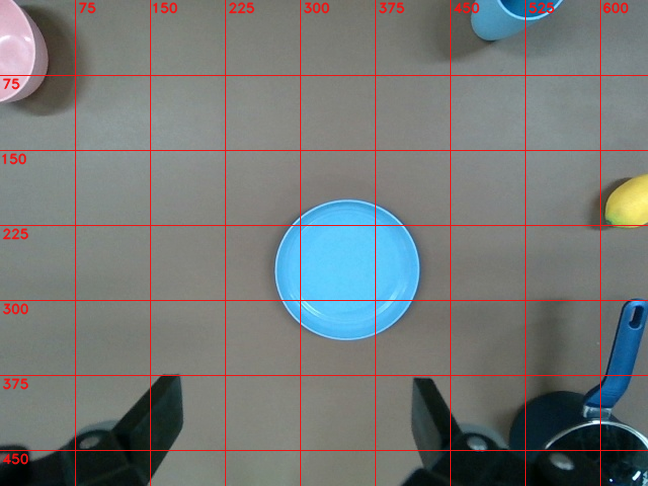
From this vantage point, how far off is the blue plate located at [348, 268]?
557 millimetres.
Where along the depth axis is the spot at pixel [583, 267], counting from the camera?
558 millimetres.
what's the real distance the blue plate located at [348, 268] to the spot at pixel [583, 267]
Close to 338 millimetres.
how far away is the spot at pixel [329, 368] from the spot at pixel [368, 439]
Straight line: 135 millimetres.
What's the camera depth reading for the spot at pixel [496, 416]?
Depth: 599 millimetres.
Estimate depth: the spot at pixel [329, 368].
About 590 millimetres from the camera.
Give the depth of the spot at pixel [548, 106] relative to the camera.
The depth is 522 millimetres.
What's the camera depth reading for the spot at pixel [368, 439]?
Estimated at 609 millimetres.
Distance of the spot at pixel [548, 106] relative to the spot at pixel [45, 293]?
Roughly 761 millimetres.
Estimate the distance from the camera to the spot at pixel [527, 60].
Maybe 513 millimetres.
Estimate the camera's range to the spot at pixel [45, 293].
Roughly 574 millimetres.
